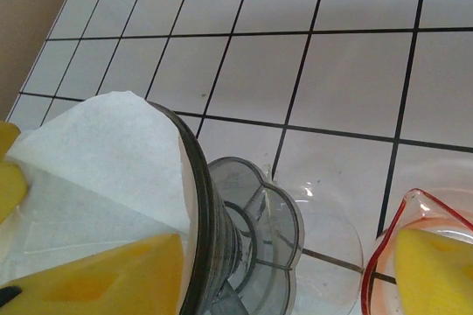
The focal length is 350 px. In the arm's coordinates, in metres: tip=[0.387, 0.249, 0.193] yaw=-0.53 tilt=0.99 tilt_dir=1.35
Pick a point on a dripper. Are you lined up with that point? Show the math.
Dripper: pixel (249, 241)
Spot straight below the gripper: (397, 273)
Error right in the picture ≈ -0.050 m
Error up in the picture ≈ 0.012 m
Picture right, in the arm's axes = (cos(yaw), sin(yaw)) = (cos(-0.53), sin(-0.53)) = (0.863, -0.506)
Picture up, in the arm's axes = (-sin(yaw), cos(yaw)) = (0.506, 0.863)
Move = error right · picture right + error up · picture up = -0.050 · (0.863, -0.506) + 0.012 · (0.506, 0.863) = (-0.037, 0.036) m
New position = tip + move = (0.387, 0.249) + (-0.037, 0.036) = (0.350, 0.285) m
Length of the move = √((-0.037)² + 0.036²) = 0.052 m
Lined up (within 0.02 m)? 0.052 ≥ 0.02, so no
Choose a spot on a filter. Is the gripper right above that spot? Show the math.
Filter: pixel (105, 162)
Spot straight below the gripper: (397, 273)
Error right in the picture ≈ -0.068 m
Error up in the picture ≈ 0.033 m
Picture right, in the arm's axes = (cos(yaw), sin(yaw)) = (cos(-0.53), sin(-0.53)) = (0.863, -0.506)
Picture up, in the arm's axes = (-sin(yaw), cos(yaw)) = (0.506, 0.863)
Move = error right · picture right + error up · picture up = -0.068 · (0.863, -0.506) + 0.033 · (0.506, 0.863) = (-0.042, 0.063) m
New position = tip + move = (0.387, 0.249) + (-0.042, 0.063) = (0.345, 0.312) m
Length of the move = √((-0.042)² + 0.063²) = 0.076 m
Lined up (within 0.02 m)? 0.076 ≥ 0.02, so no
